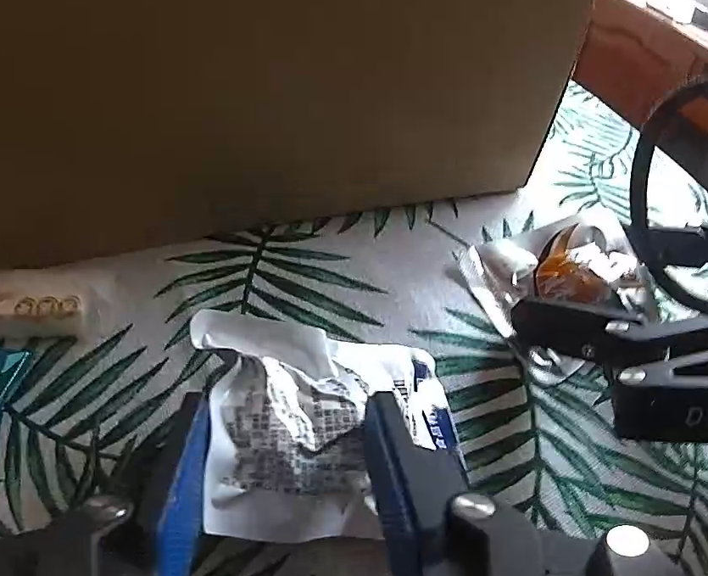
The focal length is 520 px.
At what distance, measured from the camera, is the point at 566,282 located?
192 millimetres

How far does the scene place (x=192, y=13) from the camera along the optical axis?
125mm

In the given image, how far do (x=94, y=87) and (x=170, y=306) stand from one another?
0.255 feet

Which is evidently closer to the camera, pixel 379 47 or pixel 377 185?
pixel 379 47

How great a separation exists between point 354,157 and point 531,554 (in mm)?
156

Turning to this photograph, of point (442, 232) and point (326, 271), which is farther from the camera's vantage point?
point (442, 232)

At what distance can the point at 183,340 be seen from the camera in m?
0.16

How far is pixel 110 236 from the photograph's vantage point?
174 millimetres

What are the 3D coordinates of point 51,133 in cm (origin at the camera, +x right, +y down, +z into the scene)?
(-9.0, -4.7, 13.3)

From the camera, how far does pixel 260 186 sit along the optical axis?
186mm

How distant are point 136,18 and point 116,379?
0.11 meters

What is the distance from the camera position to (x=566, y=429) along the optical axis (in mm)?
164

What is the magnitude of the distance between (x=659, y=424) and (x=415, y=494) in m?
0.08

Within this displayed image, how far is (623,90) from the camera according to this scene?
112.6 centimetres

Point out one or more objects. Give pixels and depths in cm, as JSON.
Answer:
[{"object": "crumpled white packet", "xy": [298, 440], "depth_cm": 11.3}]

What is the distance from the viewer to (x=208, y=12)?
12.7 centimetres

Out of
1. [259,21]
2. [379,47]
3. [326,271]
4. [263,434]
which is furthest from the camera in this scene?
[326,271]

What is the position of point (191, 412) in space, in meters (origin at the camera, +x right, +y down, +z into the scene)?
(-0.034, 0.026, 0.104)
